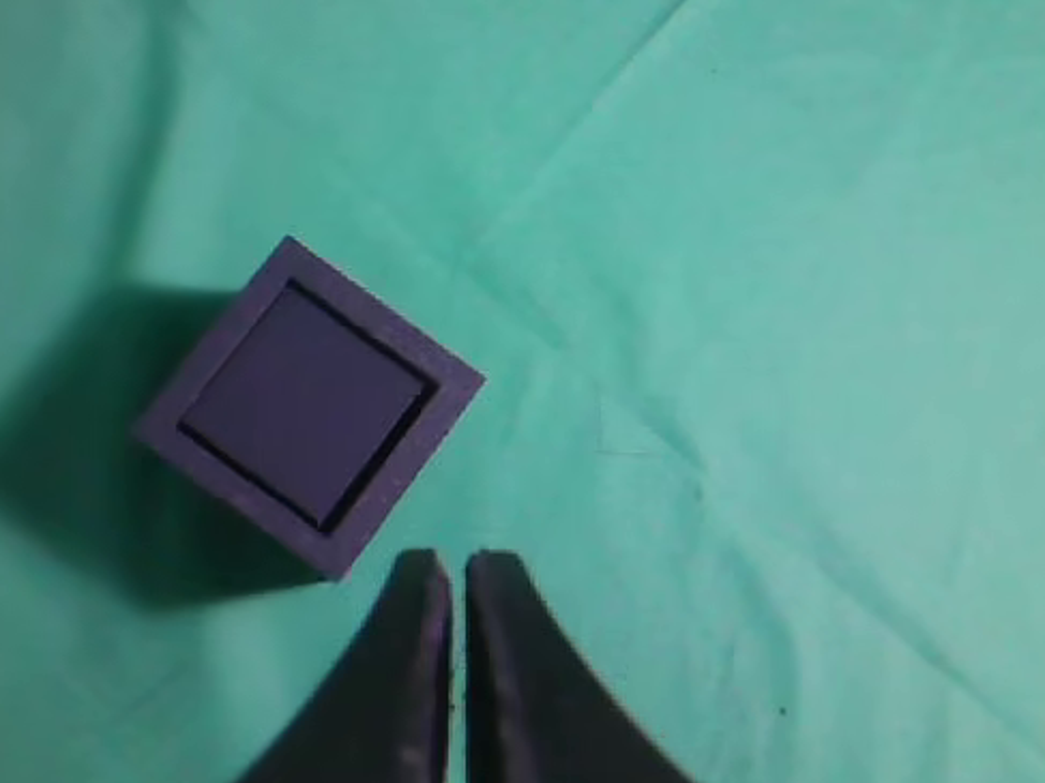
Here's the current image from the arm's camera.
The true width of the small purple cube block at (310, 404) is 8.1 centimeters.
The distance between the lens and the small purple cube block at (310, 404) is 34.1 centimeters.
